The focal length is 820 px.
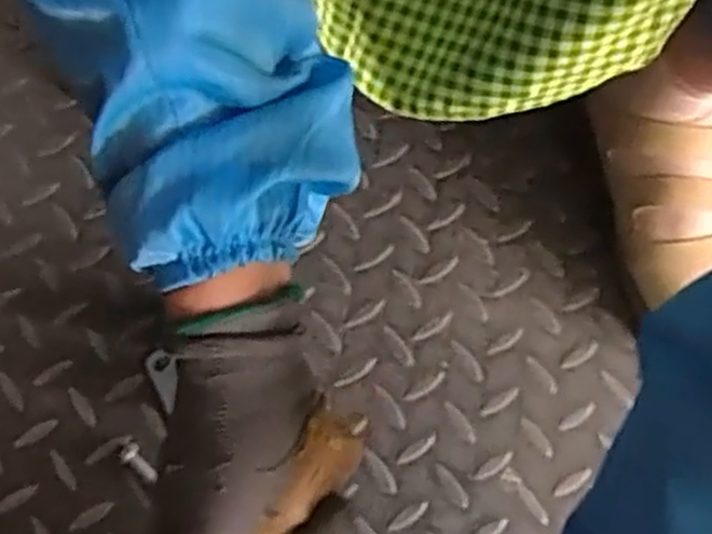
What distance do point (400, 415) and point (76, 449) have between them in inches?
7.87

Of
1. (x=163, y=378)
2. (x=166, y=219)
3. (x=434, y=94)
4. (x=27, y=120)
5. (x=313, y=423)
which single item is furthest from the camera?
(x=27, y=120)

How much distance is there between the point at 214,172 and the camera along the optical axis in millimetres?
298

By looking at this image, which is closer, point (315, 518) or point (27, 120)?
point (315, 518)

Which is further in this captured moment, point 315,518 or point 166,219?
point 315,518

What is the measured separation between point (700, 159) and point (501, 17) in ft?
0.61

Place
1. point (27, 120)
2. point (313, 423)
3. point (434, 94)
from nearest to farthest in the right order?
point (313, 423) → point (434, 94) → point (27, 120)

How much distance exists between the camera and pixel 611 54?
16.60 inches

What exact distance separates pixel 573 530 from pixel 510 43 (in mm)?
231

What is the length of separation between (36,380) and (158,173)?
25.9 cm

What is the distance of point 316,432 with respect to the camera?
13.07 inches

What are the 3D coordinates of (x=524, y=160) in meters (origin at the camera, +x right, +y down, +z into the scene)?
(0.114, -0.075, 0.596)

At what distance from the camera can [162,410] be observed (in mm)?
496

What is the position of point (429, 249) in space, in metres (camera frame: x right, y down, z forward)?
(0.046, -0.012, 0.561)

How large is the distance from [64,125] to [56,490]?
0.26 meters

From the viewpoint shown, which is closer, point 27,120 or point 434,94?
point 434,94

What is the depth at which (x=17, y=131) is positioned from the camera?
555 mm

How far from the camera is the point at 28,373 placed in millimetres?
498

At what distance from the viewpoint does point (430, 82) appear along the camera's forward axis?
453 millimetres

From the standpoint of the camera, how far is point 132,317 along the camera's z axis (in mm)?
516

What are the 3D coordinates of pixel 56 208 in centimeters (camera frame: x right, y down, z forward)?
(-20.5, -4.0, 53.5)

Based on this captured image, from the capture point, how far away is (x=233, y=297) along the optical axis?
326 mm

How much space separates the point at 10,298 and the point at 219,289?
0.26 metres
